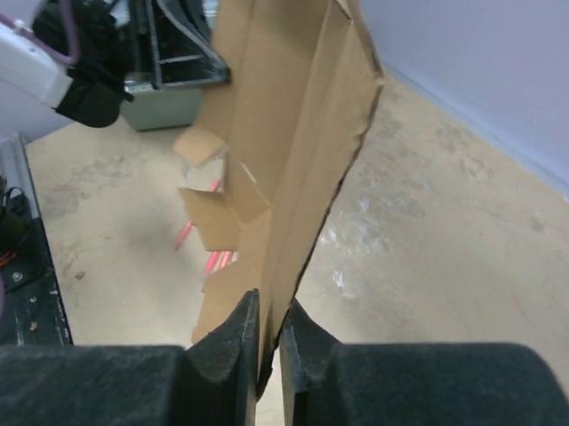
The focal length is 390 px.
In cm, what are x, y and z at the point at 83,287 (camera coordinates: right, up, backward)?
(-30.5, -11.4, -57.2)

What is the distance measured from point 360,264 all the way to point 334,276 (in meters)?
0.041

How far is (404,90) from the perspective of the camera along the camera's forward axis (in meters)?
0.745

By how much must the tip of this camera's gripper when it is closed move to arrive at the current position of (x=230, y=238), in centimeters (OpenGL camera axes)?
(-4.2, 1.5, -20.0)

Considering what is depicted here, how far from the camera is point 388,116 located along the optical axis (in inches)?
27.89

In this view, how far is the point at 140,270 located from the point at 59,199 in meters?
0.248

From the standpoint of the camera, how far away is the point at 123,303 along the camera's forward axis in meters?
0.548

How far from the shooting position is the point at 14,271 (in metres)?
0.593

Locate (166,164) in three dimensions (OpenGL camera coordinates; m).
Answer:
(-0.217, 0.089, -0.704)

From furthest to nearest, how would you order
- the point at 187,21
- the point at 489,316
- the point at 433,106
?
1. the point at 433,106
2. the point at 489,316
3. the point at 187,21

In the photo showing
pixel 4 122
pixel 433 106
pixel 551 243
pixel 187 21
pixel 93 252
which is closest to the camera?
pixel 187 21

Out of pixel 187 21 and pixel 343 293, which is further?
pixel 343 293

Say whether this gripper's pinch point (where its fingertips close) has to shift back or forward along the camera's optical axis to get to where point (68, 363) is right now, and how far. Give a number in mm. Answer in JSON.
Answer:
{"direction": "back", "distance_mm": 112}

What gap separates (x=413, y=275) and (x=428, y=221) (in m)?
0.093

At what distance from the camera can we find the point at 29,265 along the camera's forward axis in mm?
597

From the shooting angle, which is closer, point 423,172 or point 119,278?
point 119,278

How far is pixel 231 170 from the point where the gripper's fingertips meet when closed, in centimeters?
23.1

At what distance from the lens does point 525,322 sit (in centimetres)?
46.9

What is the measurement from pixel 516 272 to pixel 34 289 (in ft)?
2.263

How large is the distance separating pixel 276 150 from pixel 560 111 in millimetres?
479

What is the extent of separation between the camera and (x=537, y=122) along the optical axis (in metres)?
0.595

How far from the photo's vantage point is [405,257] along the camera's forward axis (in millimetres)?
539

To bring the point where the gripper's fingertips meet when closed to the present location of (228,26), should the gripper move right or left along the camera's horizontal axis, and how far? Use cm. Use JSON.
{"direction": "left", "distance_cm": 4.1}

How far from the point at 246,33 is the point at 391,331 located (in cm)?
37.8

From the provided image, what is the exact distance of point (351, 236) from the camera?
56.9 cm

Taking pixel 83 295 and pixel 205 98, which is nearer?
pixel 205 98

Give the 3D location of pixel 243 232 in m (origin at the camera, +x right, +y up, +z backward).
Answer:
(-0.038, -0.017, -0.352)
